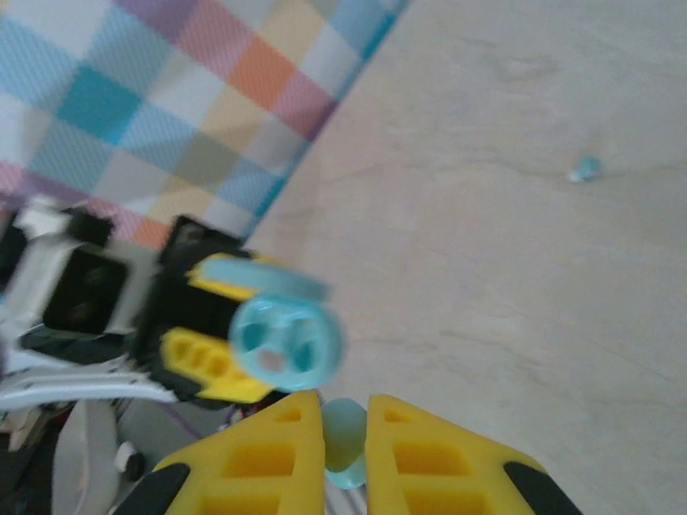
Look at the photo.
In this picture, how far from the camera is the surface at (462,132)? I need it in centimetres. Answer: approximately 51.5 centimetres
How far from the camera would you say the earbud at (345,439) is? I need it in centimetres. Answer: approximately 9.0 centimetres
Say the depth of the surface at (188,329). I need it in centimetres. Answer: approximately 24.9 centimetres
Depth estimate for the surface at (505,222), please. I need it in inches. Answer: approximately 17.2 inches
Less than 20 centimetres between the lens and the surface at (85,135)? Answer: nope
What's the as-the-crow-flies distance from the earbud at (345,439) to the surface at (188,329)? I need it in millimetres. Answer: approximately 183 millimetres
